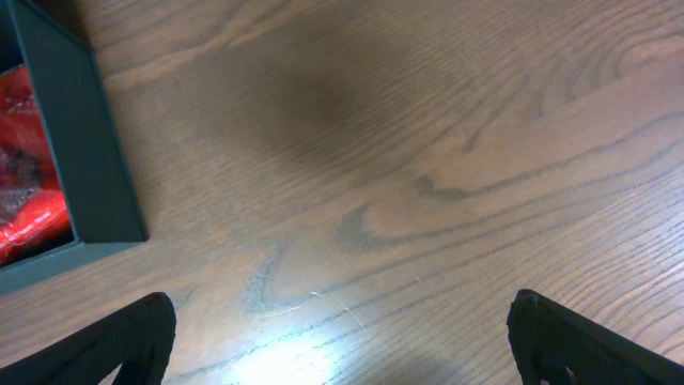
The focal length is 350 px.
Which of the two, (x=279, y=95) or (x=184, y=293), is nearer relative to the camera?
(x=184, y=293)

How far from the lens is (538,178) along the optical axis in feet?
1.006

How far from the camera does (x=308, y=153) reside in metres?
0.302

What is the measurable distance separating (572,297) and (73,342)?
1.129 ft

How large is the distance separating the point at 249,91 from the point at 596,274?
1.124 feet

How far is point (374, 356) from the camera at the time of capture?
0.923ft

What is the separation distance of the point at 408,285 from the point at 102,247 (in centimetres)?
23.3

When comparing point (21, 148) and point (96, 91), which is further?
point (96, 91)

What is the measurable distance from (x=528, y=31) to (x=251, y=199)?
0.985 feet

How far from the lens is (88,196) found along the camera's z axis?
23.0 cm

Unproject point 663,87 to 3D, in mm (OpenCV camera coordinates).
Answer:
(304, -97, 322)

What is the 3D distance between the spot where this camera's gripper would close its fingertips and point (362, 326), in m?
0.205

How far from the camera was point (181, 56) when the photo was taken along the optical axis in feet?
1.015

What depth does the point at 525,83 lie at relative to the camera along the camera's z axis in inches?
12.52

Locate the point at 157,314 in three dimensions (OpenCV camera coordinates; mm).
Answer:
(-46, 32, 88)

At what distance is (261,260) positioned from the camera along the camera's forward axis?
11.35 inches

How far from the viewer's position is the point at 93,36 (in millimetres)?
309

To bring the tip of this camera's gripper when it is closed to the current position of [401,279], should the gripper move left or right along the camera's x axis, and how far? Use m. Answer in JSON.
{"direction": "right", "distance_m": 0.053}

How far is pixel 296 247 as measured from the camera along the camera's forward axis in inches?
11.45

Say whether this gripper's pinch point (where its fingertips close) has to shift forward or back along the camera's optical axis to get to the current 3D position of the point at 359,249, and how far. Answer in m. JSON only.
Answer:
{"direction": "forward", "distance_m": 0.198}

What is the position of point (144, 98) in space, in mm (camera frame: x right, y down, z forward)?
(-170, -81, 303)

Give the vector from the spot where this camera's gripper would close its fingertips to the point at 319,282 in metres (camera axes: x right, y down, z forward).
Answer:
(-0.016, 0.041, 0.193)

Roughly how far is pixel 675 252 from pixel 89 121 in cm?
50.1

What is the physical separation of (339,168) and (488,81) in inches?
6.31
